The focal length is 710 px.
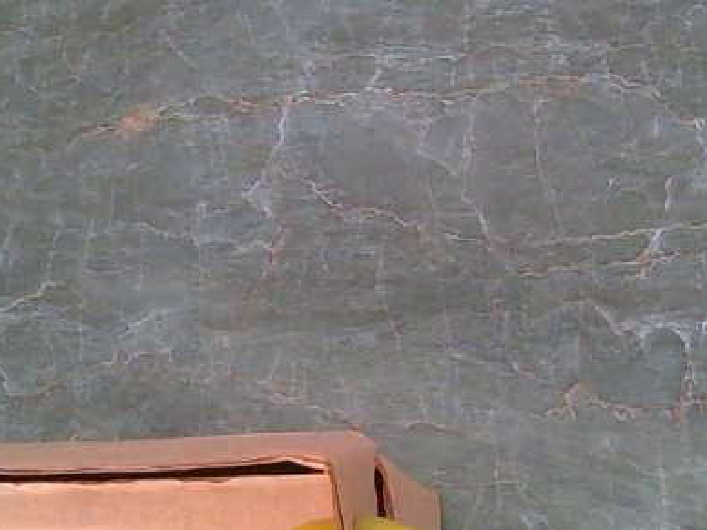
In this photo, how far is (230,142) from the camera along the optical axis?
0.886ft

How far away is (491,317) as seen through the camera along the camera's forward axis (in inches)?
8.82

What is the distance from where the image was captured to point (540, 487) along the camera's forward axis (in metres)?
0.201

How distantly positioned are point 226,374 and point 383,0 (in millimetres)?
159

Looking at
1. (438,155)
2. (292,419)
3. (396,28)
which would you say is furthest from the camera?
(396,28)

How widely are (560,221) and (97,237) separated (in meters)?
0.165

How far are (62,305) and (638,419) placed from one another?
19.6 cm

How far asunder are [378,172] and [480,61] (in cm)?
5.8

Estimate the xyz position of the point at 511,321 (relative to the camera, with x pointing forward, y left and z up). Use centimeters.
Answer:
(22.3, -4.9, -1.8)

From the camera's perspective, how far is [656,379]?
8.17 inches

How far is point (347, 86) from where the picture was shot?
27.0 centimetres

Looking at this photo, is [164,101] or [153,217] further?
[164,101]

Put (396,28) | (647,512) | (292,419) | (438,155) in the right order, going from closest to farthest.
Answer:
(647,512)
(292,419)
(438,155)
(396,28)

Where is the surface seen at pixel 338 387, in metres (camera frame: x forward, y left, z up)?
(0.224, 0.005, -0.039)

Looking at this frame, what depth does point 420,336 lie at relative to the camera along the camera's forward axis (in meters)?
0.226

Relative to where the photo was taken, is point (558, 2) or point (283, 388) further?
point (558, 2)

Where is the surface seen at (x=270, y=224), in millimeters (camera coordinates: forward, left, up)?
(253, 29, 14)

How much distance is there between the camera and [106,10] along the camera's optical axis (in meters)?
0.311

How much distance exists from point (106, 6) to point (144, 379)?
0.566 ft

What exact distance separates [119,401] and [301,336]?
6.5 centimetres

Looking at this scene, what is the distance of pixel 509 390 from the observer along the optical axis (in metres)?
0.214

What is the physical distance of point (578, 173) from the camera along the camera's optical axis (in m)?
0.239

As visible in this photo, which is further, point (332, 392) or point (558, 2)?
point (558, 2)
